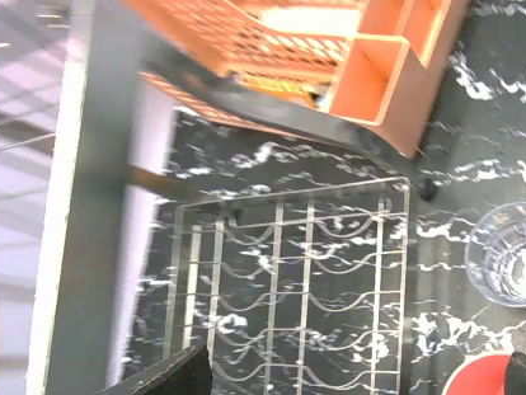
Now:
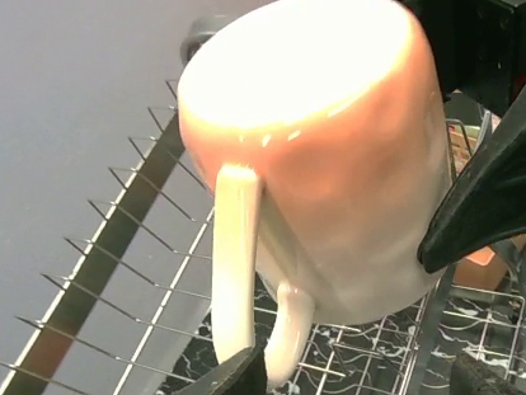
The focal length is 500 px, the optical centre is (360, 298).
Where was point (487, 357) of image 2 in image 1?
[424, 229]
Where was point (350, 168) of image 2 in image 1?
out of view
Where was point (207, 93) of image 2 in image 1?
out of view
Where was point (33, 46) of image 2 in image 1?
out of view
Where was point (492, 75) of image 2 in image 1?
out of view
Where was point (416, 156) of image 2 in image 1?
out of view
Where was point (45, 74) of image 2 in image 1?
out of view
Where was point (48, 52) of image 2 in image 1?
out of view
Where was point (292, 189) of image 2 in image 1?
out of view
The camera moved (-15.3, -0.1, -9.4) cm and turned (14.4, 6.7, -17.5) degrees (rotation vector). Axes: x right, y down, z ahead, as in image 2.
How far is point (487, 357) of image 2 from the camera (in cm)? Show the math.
In image 1: (424, 229)
Lens distortion: small
Without the rotation = (424, 229) rotated by (-14.4, -6.7, 17.5) degrees = (364, 367)
Shift in x = 364 - 487 = -123 px
Pixels from centre = 364 - 360 = 4 px
Depth = (focal length · move right - pixels from centre · move ahead) / shift = (500 · (-15.3) - 4 · (-9.4)) / (-123) = (-7650 - (-37.6)) / (-123) = -7612.4 / (-123) = 61.9 cm
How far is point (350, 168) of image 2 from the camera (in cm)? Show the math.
In image 1: out of view, so can't triangulate
Estimated depth ≈ 14.0 cm
